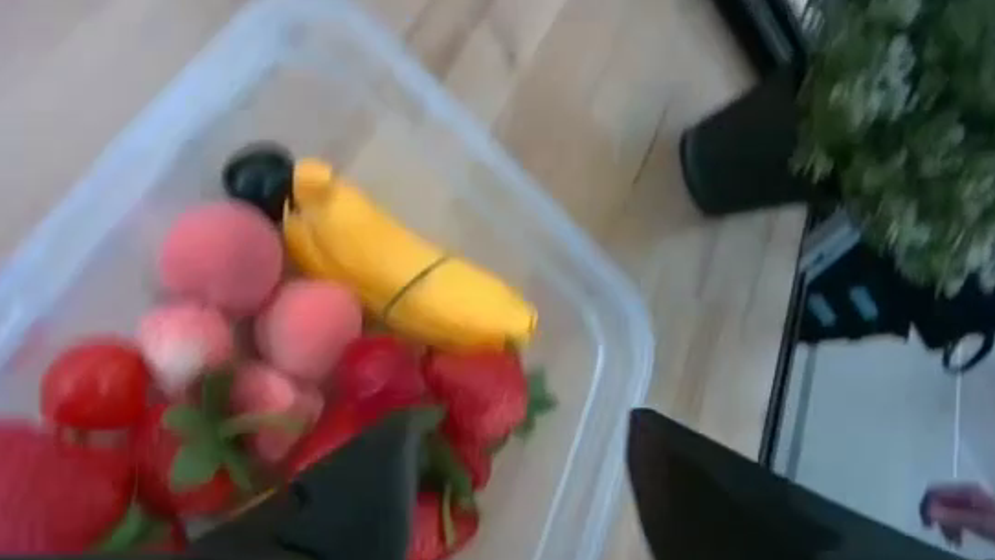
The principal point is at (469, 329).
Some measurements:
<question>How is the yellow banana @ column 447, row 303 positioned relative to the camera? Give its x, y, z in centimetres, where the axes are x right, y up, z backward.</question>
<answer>(-0.8, 0.8, -19.8)</answer>
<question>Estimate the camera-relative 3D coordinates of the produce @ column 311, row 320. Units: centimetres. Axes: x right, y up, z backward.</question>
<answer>(-4.7, 0.3, -17.4)</answer>
